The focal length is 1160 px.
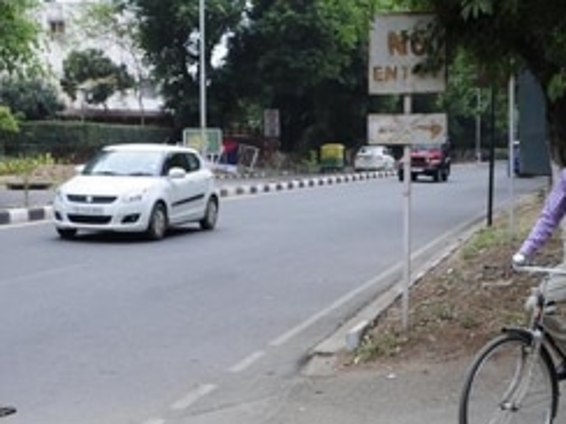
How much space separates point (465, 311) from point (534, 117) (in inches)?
417

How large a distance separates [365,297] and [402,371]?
13.8 feet

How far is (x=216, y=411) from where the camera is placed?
702cm

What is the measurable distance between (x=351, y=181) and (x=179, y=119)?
39.3 feet

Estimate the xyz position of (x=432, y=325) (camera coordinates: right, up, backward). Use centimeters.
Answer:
(118, -90, -910)

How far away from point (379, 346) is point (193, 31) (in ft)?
138

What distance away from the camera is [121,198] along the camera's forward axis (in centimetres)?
1716

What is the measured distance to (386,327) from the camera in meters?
9.23

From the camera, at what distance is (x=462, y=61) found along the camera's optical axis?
12.1m

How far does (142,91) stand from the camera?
66255mm

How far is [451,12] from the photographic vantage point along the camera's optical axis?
9.49m

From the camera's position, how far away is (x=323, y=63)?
167 feet

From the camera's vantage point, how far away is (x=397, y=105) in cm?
5945

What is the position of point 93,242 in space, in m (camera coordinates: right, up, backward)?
(-2.83, -0.45, -17.36)

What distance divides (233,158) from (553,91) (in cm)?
4037

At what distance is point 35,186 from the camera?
114ft

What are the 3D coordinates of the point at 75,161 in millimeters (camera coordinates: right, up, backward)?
(-9027, 2208, -50511)
